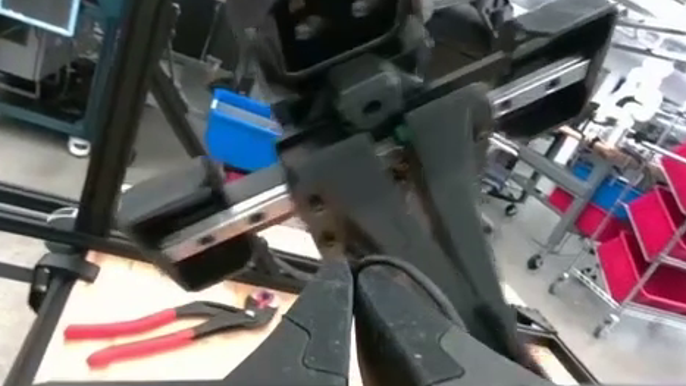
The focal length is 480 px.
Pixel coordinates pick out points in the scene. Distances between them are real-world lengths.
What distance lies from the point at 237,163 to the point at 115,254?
1.481 meters

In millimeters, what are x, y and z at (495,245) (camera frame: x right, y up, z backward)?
(1110, -390, -3573)

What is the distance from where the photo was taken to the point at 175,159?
2.544m

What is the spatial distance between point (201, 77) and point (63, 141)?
1.081m

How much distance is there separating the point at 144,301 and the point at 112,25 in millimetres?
1913

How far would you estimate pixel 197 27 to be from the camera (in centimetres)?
303.4

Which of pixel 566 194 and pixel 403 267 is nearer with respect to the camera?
pixel 403 267

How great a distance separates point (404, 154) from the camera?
0.523 ft

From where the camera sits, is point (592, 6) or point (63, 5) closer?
point (592, 6)

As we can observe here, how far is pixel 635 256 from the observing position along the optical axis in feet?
9.852

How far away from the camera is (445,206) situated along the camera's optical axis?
0.145 meters

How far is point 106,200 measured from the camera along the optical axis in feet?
1.683

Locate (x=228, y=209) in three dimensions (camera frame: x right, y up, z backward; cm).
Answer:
(-4.2, -0.6, -16.9)

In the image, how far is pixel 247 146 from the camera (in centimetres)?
197.0

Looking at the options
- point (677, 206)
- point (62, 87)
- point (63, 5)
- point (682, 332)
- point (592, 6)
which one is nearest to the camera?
point (592, 6)

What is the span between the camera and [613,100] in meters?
3.283

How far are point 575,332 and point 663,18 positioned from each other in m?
3.220
